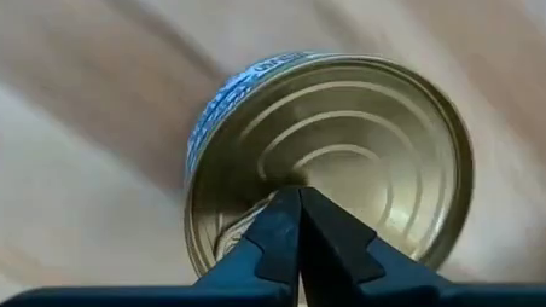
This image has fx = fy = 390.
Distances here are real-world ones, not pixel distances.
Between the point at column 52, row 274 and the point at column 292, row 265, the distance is ninety-two millimetres.
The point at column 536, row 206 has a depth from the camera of one hundred sixty-six millimetres.
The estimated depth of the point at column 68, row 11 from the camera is ninety-seven millimetres.
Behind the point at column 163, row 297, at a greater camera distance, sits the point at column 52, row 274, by eighty-four millimetres.
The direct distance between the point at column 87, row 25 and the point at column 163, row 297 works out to eighty-eight millimetres.
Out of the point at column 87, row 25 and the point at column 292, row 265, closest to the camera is the point at column 292, row 265.
